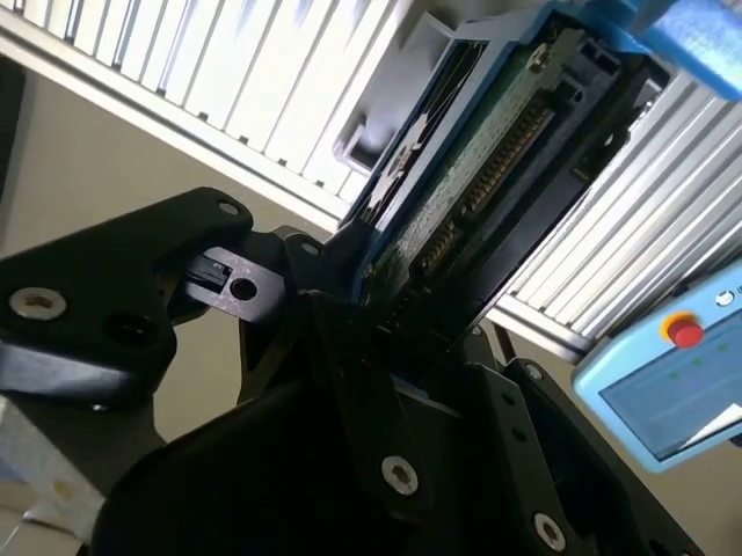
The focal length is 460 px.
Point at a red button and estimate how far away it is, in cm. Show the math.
Location: (686, 333)
Edges: (674, 322), (696, 344)
Span in the image = √((696 - 674)² + (344 - 322)²) = 31 px
Real span ≈ 3.0 cm
Depth = focal length × real span / span in the image = 460 × 3.0 / 31 = 44.5 cm
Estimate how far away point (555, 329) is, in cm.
51.9
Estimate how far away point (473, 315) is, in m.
0.10
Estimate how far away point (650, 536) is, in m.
0.08
